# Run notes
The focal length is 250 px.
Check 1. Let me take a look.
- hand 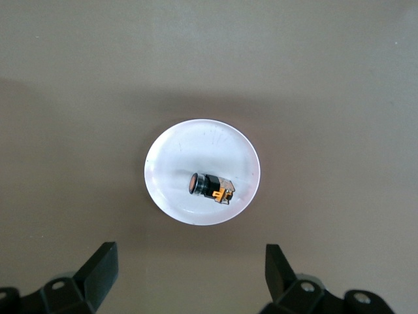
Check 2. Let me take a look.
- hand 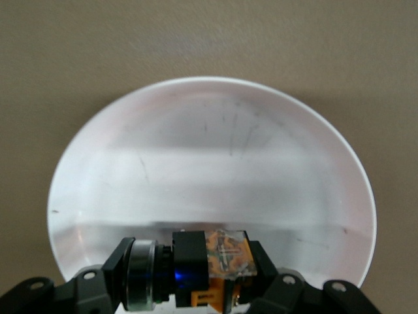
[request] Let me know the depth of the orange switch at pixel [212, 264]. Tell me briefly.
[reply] Close to 120 millimetres.
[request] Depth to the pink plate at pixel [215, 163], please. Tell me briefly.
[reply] It's about 146 millimetres away.
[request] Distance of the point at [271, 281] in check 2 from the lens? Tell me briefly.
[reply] Maybe 115 millimetres.
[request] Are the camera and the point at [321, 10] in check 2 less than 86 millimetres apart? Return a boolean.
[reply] False
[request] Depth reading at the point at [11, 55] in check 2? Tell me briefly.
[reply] About 137 millimetres from the camera.
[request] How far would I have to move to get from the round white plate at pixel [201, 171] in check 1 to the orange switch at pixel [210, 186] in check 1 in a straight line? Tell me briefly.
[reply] Best guess: 40 millimetres.
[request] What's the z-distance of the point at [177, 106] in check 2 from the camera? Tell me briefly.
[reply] Estimated at 134 millimetres.
